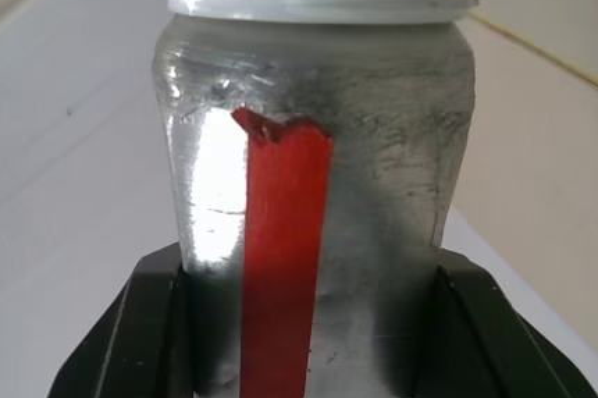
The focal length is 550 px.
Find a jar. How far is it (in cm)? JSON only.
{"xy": [314, 63], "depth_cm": 5.9}
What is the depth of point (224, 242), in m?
0.071
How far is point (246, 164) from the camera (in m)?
0.065
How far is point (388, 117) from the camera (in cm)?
6.2
